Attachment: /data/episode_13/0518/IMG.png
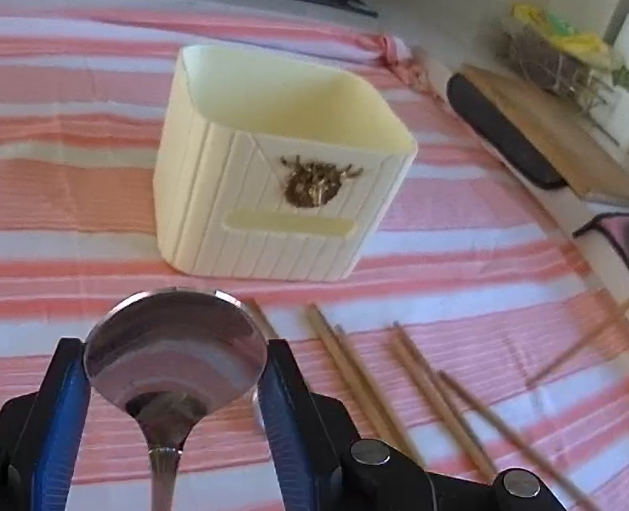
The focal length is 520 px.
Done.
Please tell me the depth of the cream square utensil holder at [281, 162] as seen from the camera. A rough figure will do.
0.31 m
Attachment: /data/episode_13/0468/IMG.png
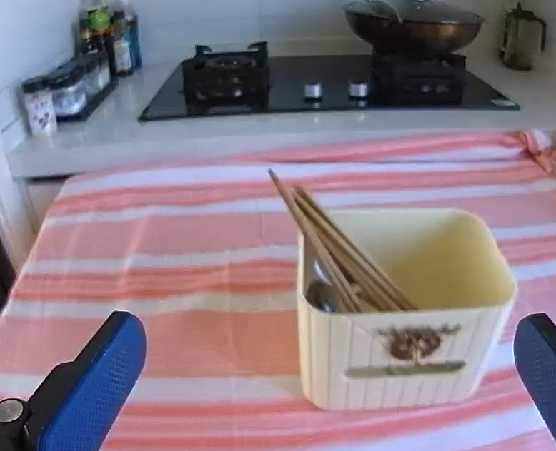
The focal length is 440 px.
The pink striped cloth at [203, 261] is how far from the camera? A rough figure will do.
0.52 m
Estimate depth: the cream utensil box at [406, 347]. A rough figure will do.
0.30 m
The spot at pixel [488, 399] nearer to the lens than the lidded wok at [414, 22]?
yes
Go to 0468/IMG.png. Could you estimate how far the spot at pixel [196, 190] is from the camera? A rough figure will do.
0.66 m
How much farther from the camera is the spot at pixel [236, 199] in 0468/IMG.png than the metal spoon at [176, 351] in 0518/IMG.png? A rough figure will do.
0.52 m
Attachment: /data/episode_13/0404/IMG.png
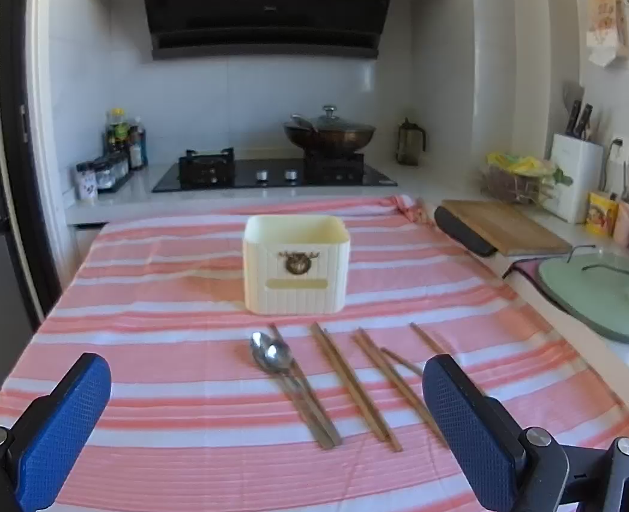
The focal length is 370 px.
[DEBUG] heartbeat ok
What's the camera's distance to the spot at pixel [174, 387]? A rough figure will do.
0.42 m
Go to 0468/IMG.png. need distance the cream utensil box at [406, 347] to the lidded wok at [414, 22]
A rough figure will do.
0.68 m
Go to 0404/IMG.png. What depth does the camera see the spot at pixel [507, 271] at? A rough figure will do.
0.66 m
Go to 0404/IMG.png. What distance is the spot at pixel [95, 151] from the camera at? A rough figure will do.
1.09 m
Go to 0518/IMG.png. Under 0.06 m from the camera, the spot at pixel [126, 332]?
no
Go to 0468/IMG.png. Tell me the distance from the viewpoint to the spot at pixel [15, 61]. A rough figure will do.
0.70 m
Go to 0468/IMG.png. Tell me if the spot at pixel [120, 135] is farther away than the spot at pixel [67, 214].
yes
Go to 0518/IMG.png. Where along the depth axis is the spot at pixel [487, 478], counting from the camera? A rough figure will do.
0.33 m
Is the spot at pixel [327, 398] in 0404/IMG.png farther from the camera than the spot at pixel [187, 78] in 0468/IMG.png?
no
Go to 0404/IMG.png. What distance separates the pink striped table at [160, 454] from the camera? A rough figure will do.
0.33 m
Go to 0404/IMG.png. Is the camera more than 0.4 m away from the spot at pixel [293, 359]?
yes
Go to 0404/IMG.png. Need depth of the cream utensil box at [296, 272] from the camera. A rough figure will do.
0.55 m
